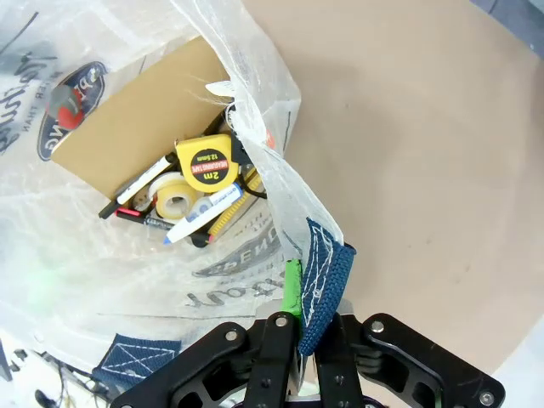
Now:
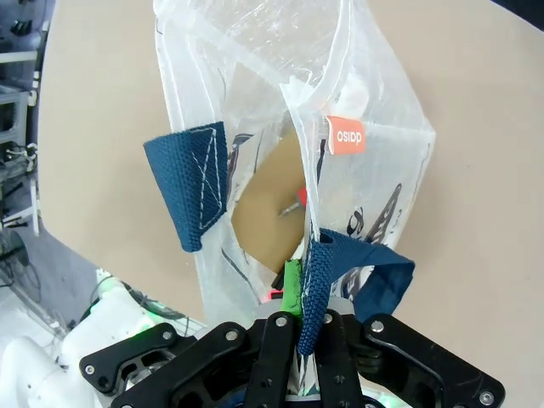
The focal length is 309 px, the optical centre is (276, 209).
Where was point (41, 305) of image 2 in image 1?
out of view
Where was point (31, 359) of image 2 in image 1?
out of view
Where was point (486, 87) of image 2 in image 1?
[382, 24]
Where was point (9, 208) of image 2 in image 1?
out of view
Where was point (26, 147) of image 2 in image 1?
out of view
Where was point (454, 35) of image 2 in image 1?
out of view
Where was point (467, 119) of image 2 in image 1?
[357, 51]
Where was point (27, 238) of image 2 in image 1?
out of view
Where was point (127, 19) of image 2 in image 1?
out of view
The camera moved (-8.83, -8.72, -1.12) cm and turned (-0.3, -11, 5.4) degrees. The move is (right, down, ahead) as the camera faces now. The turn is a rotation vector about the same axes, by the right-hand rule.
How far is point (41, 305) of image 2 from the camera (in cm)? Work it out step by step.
Match in image 1: out of view, so can't triangulate
Depth: about 194.5 cm
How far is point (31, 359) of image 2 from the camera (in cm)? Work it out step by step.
Match in image 1: out of view, so can't triangulate
Depth: about 43.1 cm
